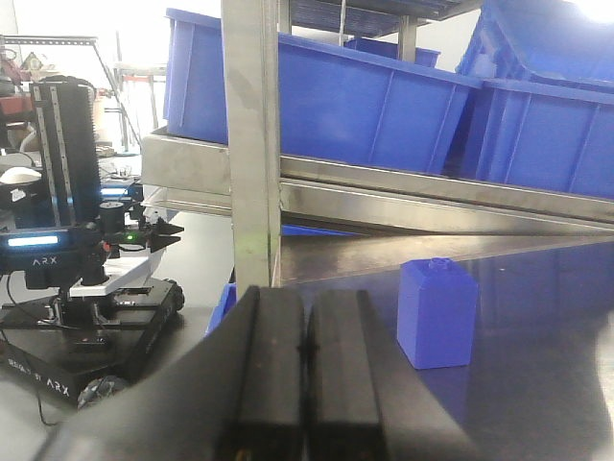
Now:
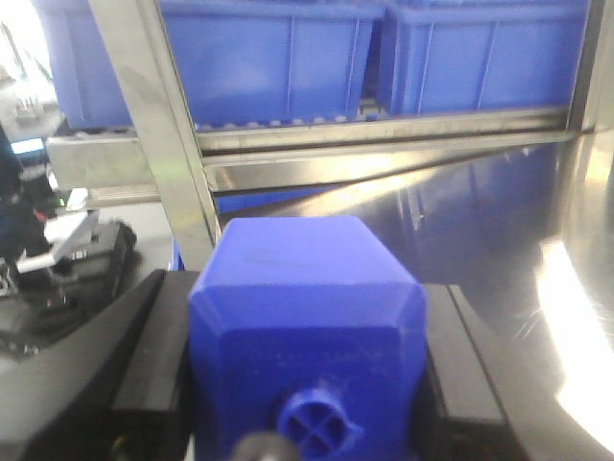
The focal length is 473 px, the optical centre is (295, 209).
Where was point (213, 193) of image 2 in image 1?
[282, 213]
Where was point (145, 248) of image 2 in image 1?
[188, 314]
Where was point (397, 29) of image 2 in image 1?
[493, 96]
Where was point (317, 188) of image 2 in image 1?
[387, 233]
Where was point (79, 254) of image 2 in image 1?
[126, 302]
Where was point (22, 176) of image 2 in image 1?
[102, 205]
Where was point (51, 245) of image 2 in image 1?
[106, 278]
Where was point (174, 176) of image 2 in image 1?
[251, 184]
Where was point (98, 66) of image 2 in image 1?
[208, 79]
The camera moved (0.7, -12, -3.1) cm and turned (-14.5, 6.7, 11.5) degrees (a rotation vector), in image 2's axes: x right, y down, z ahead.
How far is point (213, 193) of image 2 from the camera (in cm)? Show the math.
Same point in image 1: (282, 213)
Lens distortion: small
With the camera's turn undone = (282, 213) rotated by (14.5, -6.7, -11.5) degrees = (214, 99)
Disparity in y = 99 − 193 = -94 px
Pixels from centre = 99 − 209 = -110 px
Depth = (focal length × move down − pixels from centre × move ahead) ÷ disparity = (473 × (-12) − (-110) × (-3.1)) ÷ (-94) = (-5676 − 341) ÷ (-94) = -6017 ÷ (-94) = 64.0 cm
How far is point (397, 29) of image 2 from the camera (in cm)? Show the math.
Same point in image 1: (493, 96)
Lens distortion: small
With the camera's turn undone = (493, 96) rotated by (14.5, -6.7, -11.5) degrees = (408, -69)
Disparity in y = -69 − 29 = -98 px
Pixels from centre = -69 − 209 = -278 px
Depth = (focal length × move down − pixels from centre × move ahead) ÷ disparity = (473 × (-12) − (-278) × (-3.1)) ÷ (-98) = (-5676 − 861.8) ÷ (-98) = -6537.8 ÷ (-98) = 66.7 cm
